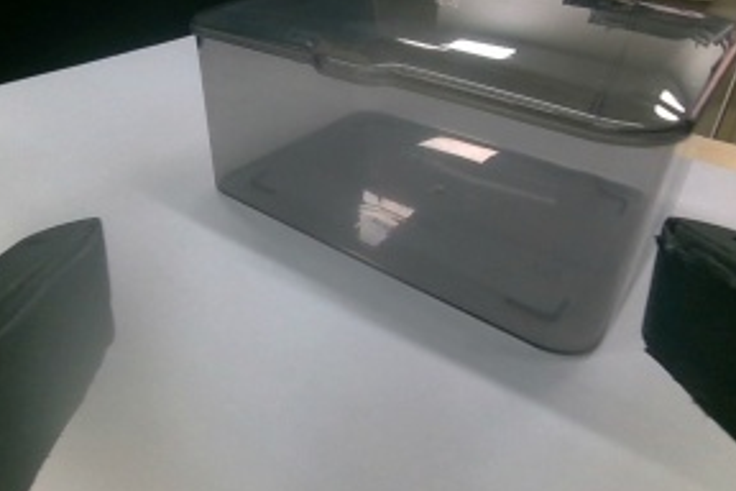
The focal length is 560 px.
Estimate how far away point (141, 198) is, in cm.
32.9
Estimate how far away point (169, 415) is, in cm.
19.9
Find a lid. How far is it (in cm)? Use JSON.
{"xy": [589, 65], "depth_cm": 20.3}
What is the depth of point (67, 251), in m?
0.076
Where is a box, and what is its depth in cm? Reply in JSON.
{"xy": [453, 116], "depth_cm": 20.6}
